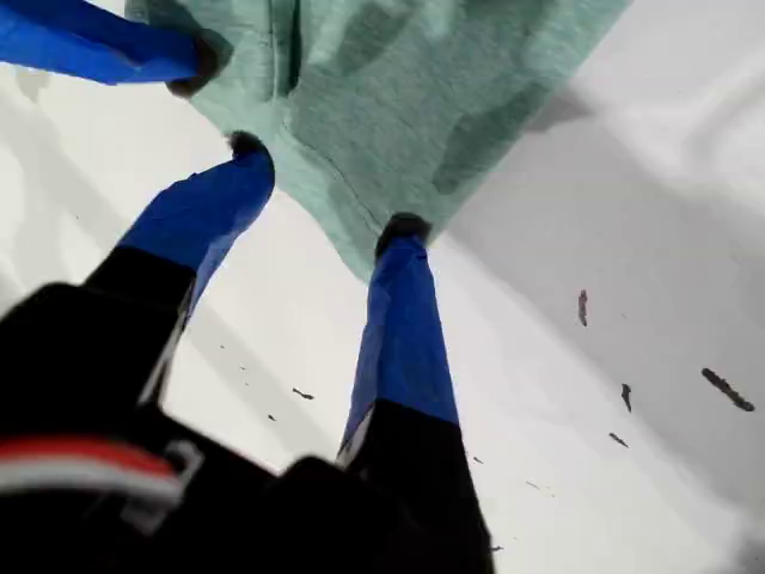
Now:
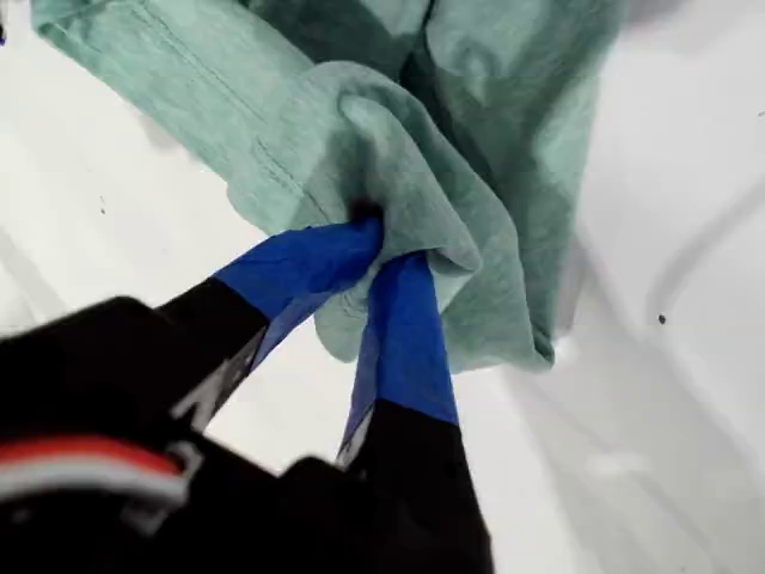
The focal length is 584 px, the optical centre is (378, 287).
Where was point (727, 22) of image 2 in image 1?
out of view
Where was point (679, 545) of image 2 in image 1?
out of view
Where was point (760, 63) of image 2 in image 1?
out of view
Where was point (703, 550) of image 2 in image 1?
out of view
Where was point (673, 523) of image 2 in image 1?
out of view
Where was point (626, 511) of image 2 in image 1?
out of view
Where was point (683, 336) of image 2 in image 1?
out of view
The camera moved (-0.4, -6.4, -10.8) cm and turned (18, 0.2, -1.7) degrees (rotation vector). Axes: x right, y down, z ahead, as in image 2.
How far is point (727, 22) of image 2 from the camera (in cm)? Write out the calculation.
In image 1: out of view, so can't triangulate
Depth by eye ≈ 14.4 cm
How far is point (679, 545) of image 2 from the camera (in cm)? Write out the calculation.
In image 1: out of view, so can't triangulate
Depth by eye ≈ 23.0 cm
